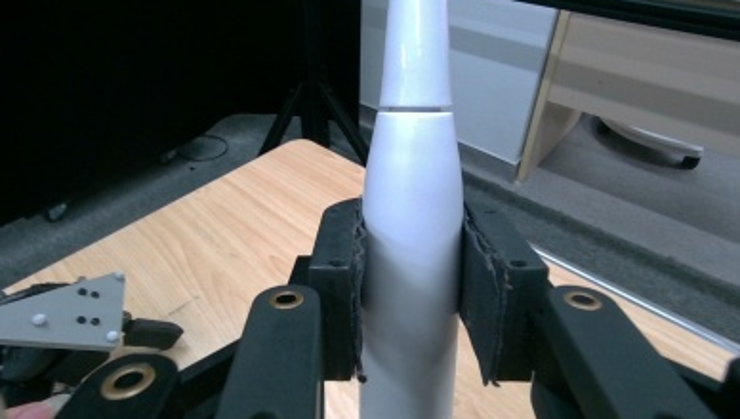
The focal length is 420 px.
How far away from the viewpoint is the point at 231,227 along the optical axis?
0.465 m

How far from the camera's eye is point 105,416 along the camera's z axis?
0.168 feet

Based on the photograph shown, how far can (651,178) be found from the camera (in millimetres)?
1503

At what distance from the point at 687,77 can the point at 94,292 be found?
1303mm

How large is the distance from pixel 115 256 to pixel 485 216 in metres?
0.451

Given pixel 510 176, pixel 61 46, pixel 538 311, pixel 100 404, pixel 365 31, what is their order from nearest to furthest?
pixel 100 404 → pixel 538 311 → pixel 61 46 → pixel 510 176 → pixel 365 31

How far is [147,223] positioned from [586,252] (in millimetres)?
1184

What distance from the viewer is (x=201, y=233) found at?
45.9 centimetres

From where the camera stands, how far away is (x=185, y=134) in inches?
61.06

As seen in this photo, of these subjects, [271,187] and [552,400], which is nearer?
[552,400]

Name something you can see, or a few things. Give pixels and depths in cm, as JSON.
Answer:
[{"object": "thick handle", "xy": [412, 294], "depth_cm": 9.1}]

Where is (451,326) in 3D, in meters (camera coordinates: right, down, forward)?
(0.019, 0.027, 0.097)

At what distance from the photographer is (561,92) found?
49.17 inches

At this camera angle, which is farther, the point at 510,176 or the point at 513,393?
the point at 510,176

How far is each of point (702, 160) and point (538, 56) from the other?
35.65 inches

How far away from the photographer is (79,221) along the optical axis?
137.3 cm

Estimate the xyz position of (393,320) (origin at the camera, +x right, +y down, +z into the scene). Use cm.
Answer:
(0.5, 2.5, 9.3)

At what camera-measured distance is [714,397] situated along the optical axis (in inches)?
2.37
